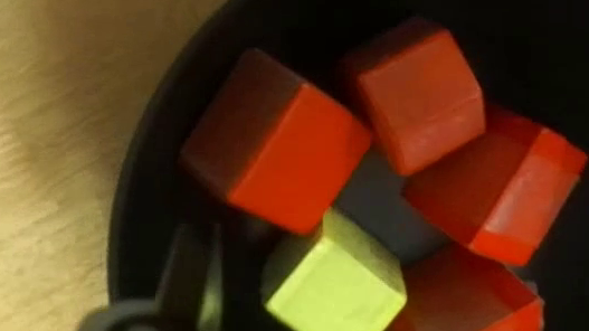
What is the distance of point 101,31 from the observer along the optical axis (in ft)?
0.792

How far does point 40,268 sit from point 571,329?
0.566 ft

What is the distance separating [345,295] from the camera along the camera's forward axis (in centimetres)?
23.5

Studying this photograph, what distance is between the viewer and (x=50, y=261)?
25.3 cm

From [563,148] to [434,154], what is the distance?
1.46 inches

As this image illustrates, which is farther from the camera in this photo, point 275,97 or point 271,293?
point 271,293

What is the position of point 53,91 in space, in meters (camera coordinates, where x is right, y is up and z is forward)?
(-0.071, 0.022, 0.243)

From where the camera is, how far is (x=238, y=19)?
203mm

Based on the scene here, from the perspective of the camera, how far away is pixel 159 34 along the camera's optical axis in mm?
244

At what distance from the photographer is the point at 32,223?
0.819ft

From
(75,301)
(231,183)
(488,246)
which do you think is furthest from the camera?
(75,301)

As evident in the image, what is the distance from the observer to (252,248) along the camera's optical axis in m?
0.257

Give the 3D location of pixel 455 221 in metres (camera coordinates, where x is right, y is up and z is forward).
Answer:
(0.047, -0.017, 0.239)

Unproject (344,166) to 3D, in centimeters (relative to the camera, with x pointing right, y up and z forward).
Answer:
(1.4, 0.0, 22.7)

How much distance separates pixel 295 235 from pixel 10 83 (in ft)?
0.311

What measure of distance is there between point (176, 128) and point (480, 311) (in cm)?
10.5

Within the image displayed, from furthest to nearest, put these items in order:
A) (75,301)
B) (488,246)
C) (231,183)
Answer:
(75,301) → (488,246) → (231,183)

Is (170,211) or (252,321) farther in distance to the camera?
(252,321)

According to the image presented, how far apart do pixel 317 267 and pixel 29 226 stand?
3.52 inches

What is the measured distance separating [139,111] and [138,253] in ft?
0.194

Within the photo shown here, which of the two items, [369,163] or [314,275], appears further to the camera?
[369,163]

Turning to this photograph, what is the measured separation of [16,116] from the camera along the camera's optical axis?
0.243 m

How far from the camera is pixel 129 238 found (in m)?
0.196
